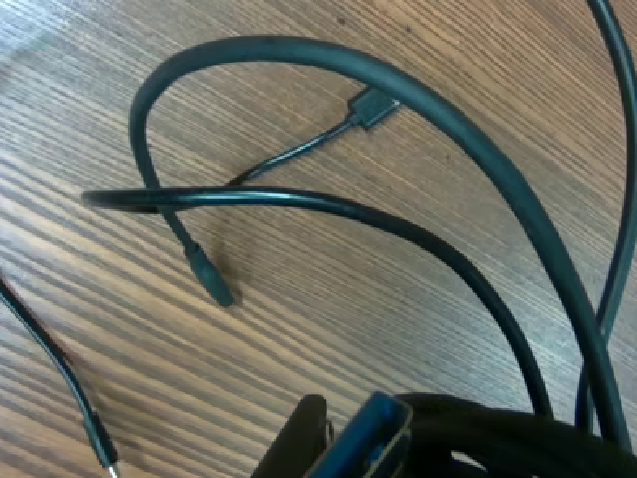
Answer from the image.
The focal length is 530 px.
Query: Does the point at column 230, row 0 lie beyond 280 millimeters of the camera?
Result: Nope
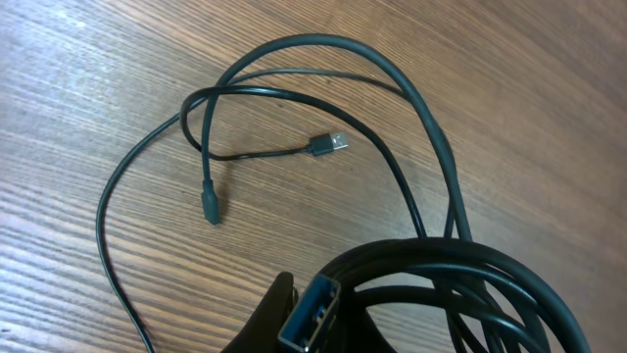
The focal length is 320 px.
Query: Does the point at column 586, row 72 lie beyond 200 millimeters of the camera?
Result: Yep
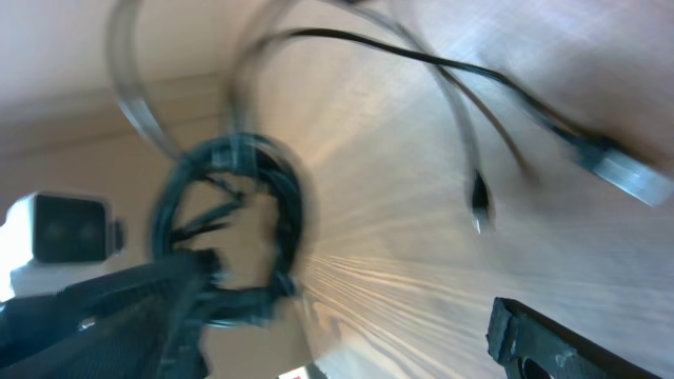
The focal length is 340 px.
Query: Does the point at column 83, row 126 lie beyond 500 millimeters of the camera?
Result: Yep
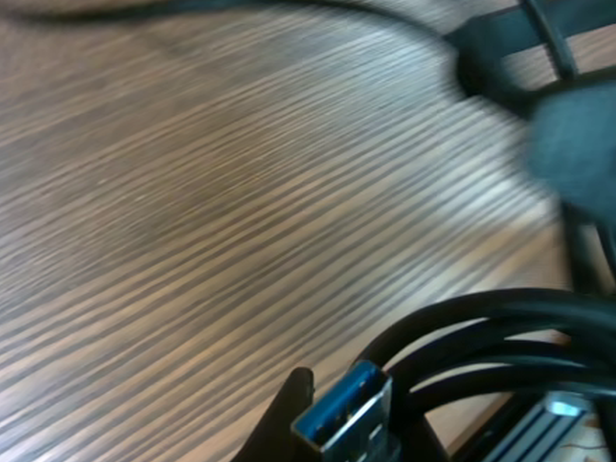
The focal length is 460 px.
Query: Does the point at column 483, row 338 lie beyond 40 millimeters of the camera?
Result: Yep
